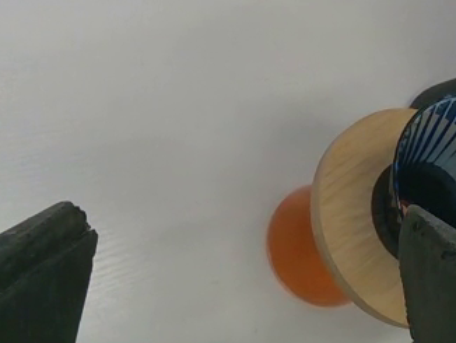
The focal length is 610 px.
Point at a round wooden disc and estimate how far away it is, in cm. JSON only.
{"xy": [362, 265], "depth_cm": 30.4}
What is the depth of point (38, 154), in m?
0.409
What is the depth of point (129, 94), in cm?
44.3
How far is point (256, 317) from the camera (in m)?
0.423
